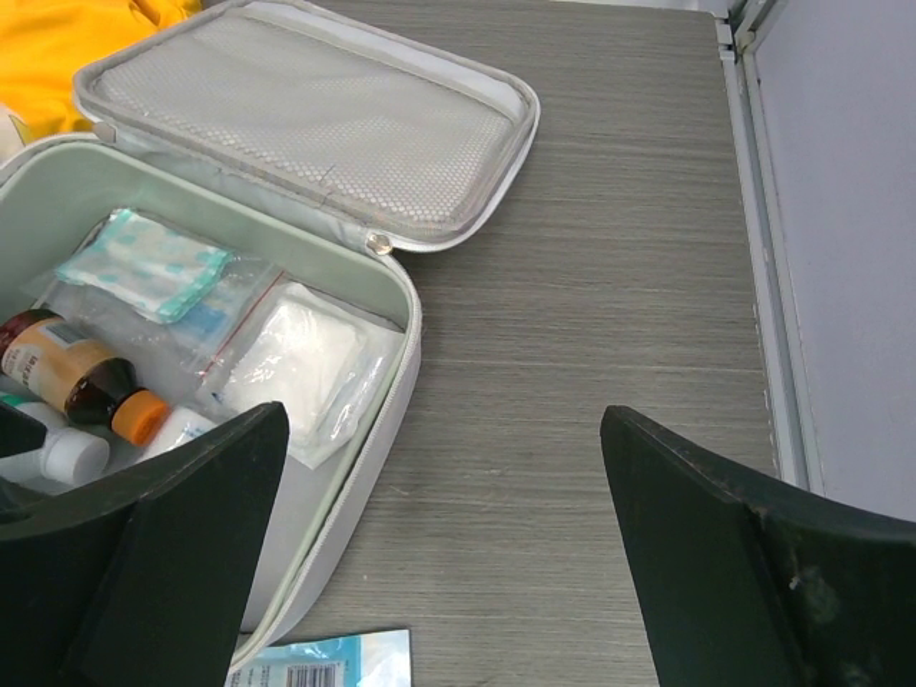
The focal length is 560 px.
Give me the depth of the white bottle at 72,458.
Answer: approximately 30.4 centimetres
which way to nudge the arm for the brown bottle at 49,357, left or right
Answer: left
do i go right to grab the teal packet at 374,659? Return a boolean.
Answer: false
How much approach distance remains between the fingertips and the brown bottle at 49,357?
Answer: approximately 11.5 centimetres
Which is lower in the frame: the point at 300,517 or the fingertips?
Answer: the point at 300,517
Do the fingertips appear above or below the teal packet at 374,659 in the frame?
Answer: above
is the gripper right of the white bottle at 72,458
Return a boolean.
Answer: true
